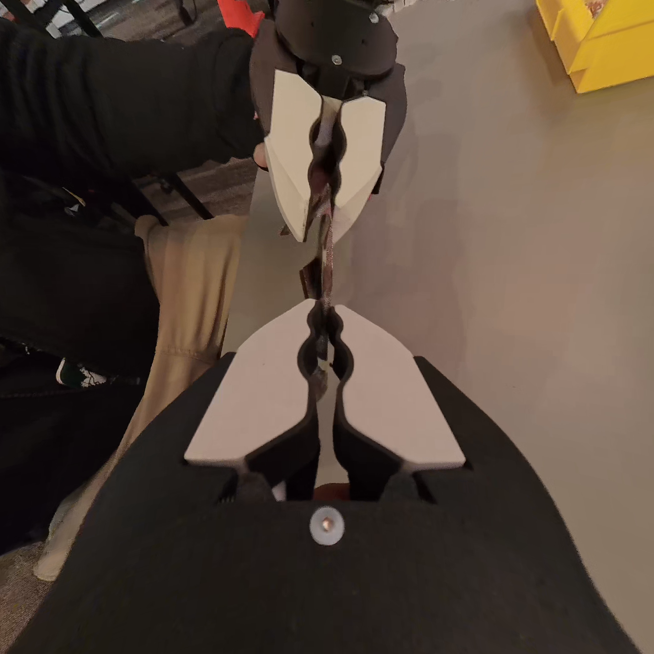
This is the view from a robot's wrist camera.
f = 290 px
Tell me which of the paper at <327, 268> and the spot at <620, 516> sits nearer to the lens. Answer in a sentence.
Answer: The paper at <327, 268> is closer to the camera.
From this vantage point, how far off is the spot at <180, 206>? Tell me briefly.
Answer: Around 1.584 m.
Okay, how far behind the spot at <225, 378> does the spot at <322, 249> sit? Tell me briefly.
Answer: by 0.068 m
What is the depth value of the spot at <562, 528>? Tell me briefly.
Answer: 0.053 m.
